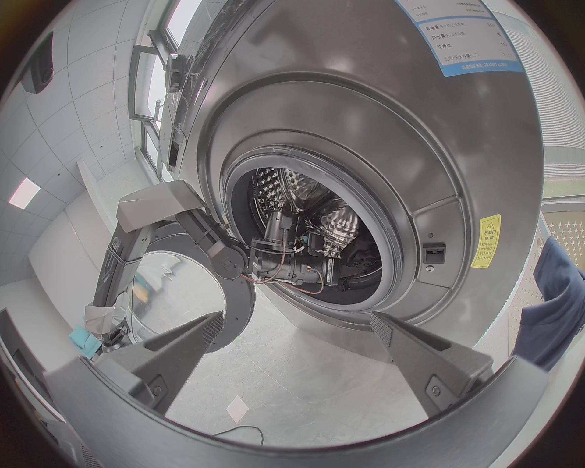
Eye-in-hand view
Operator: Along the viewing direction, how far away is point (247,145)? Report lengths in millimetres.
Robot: It's 171 millimetres away.
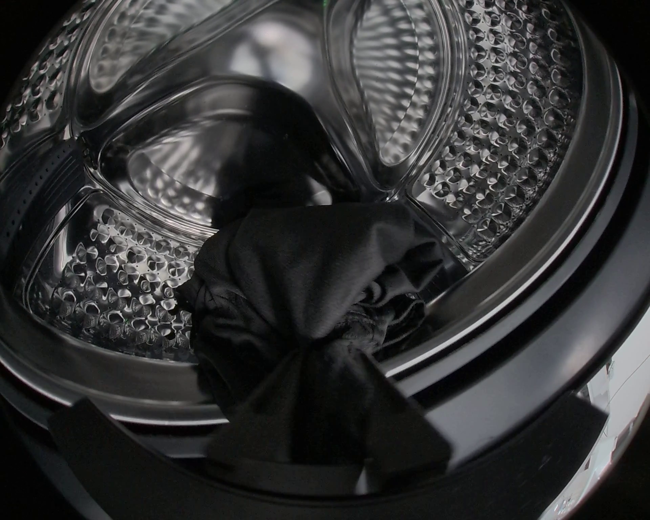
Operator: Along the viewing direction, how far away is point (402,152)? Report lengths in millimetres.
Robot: It's 227 millimetres away.
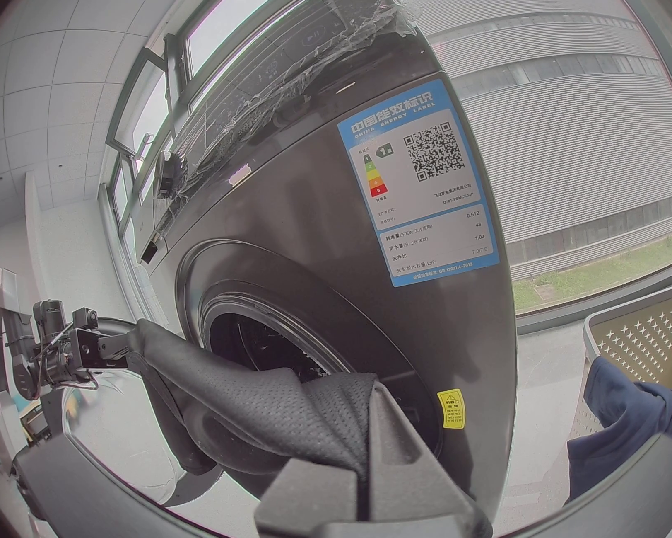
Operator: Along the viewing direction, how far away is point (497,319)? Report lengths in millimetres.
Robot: It's 108 millimetres away.
